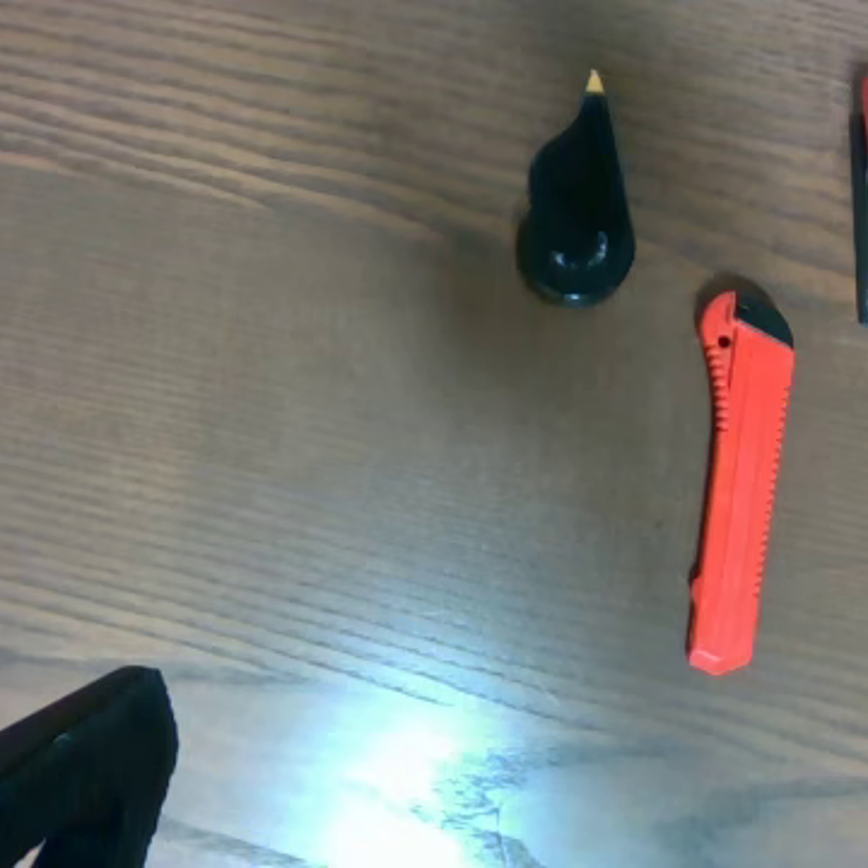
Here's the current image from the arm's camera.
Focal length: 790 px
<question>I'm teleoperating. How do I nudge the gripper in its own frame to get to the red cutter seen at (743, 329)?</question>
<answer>Right: 85 mm, down: 25 mm, forward: 223 mm.</answer>
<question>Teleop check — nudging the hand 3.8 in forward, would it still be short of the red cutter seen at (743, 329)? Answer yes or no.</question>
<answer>Yes.</answer>
